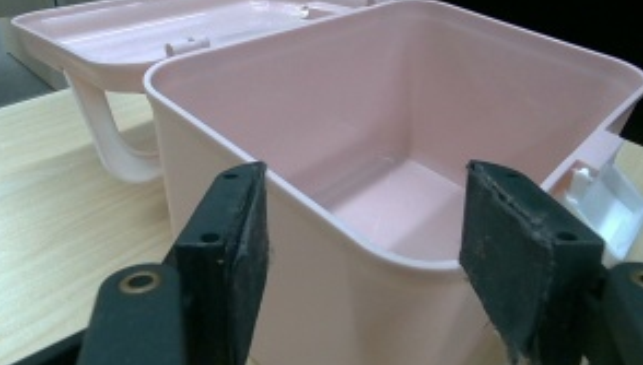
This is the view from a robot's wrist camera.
Compare the depth of the surface at [523, 226] and the surface at [134, 258]; which is closer to the camera?
surface at [523, 226]
Of the two, the surface at [73, 241] and the surface at [134, 127], which one is farther back?
surface at [134, 127]
Which would the camera see as farther away: the surface at [552, 44] or the surface at [550, 285]?
surface at [552, 44]
Distance of the surface at [458, 71] from the lens (centimetres)? Just the number.
32.6
